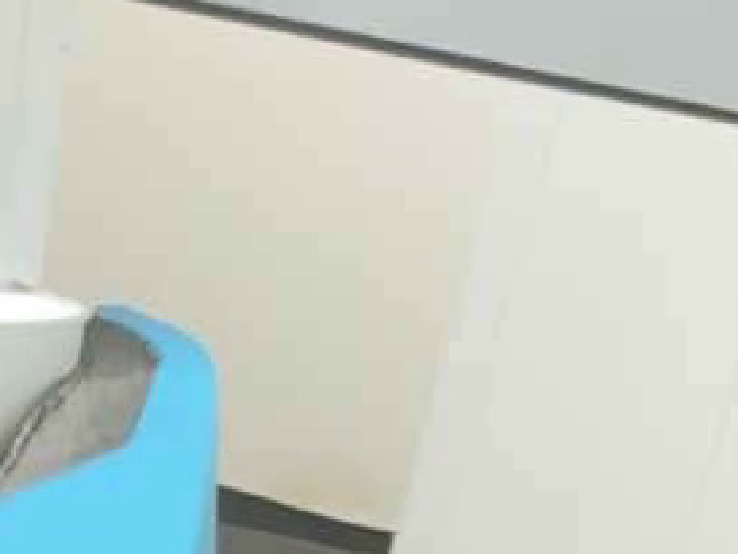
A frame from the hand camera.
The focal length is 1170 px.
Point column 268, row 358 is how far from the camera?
Approx. 109.2 cm.

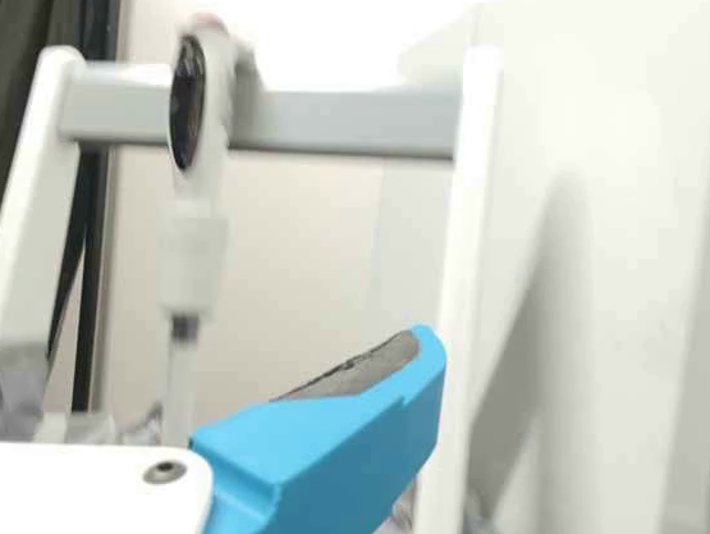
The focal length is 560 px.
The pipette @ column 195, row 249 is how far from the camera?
Approx. 30.0 cm.

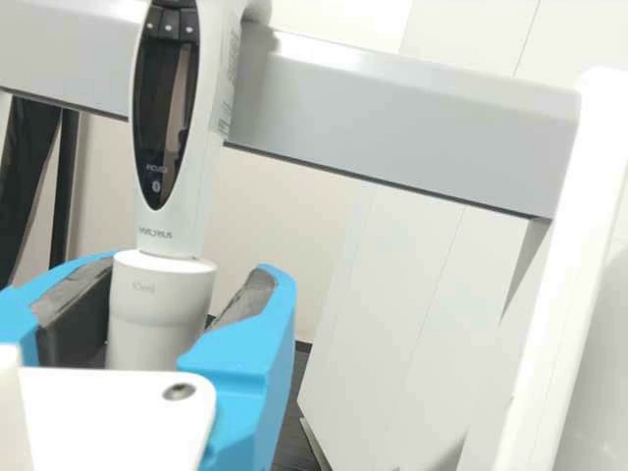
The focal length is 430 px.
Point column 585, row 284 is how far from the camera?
Approx. 16.2 cm.

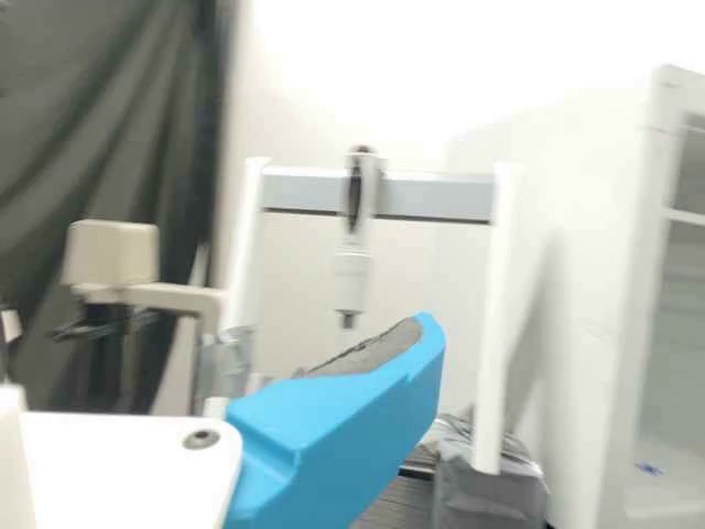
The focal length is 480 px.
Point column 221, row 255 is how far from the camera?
Approx. 142.1 cm.

